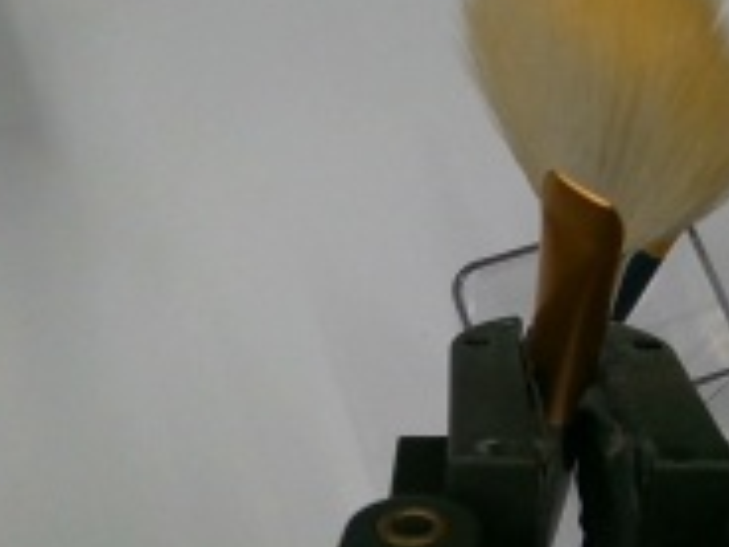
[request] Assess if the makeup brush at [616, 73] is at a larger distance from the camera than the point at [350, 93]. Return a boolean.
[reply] false
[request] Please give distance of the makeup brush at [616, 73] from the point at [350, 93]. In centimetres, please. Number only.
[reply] 27.5
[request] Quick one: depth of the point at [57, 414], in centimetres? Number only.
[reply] 31.1
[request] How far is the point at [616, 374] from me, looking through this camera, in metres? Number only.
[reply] 0.093
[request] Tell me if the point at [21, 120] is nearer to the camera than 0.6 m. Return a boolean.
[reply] true
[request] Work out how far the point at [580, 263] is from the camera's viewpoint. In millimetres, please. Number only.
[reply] 85
